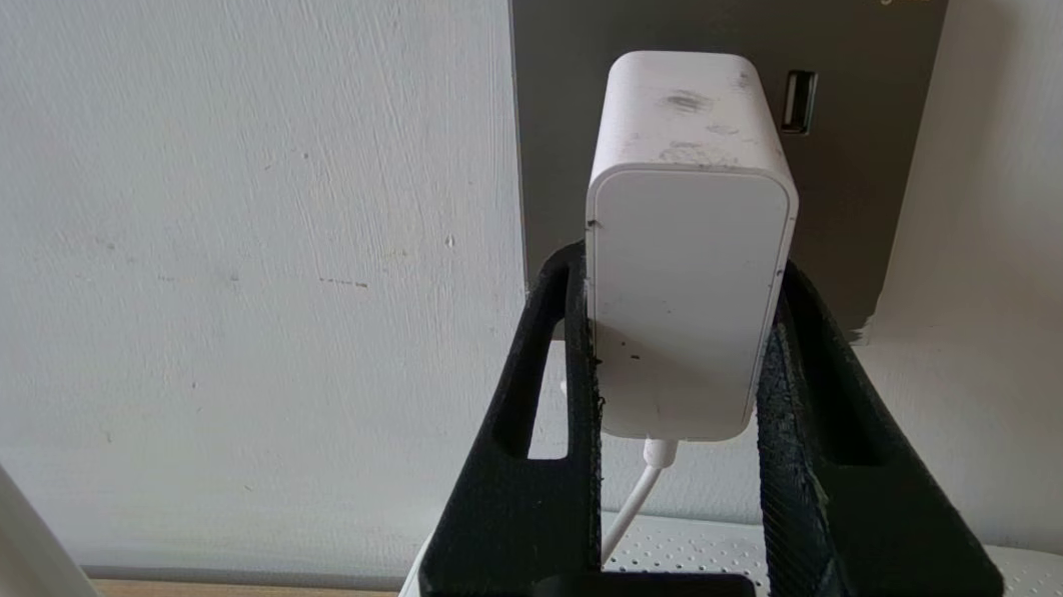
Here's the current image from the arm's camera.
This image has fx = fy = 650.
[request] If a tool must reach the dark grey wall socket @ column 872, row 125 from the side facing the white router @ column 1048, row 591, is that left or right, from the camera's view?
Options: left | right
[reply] right
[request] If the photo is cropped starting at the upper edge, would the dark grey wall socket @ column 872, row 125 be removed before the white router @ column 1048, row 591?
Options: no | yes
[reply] yes
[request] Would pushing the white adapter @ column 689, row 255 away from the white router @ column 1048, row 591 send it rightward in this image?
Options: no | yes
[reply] no
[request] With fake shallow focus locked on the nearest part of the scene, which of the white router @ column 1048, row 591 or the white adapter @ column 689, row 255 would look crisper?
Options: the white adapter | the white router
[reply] the white adapter
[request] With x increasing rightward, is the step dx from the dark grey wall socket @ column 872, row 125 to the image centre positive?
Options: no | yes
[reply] no
